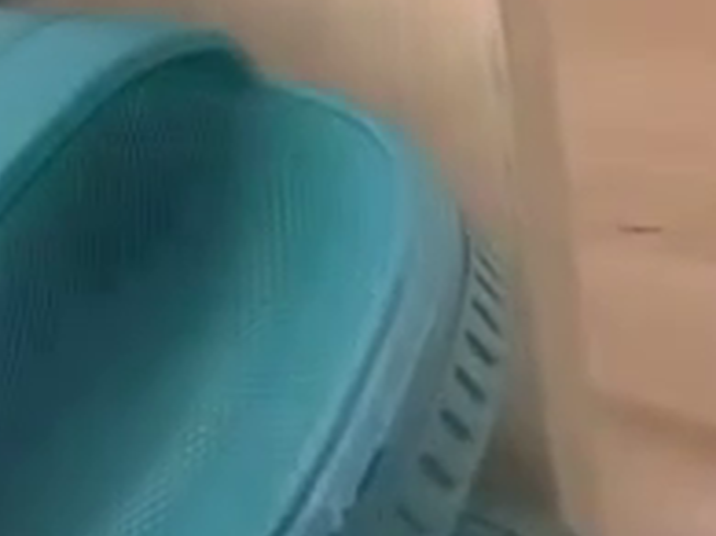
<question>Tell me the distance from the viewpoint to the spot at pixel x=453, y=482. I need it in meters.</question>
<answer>0.116</answer>
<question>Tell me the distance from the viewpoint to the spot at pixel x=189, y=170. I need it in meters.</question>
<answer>0.130</answer>
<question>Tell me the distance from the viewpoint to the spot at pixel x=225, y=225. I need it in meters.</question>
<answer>0.128</answer>
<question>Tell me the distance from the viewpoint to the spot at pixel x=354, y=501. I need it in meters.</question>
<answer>0.107</answer>
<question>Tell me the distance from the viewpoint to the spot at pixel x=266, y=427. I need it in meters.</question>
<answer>0.112</answer>
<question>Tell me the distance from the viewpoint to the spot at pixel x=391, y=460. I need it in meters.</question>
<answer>0.110</answer>
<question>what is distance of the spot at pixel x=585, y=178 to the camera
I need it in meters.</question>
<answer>0.328</answer>
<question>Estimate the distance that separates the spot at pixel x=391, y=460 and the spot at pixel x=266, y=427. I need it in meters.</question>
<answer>0.012</answer>
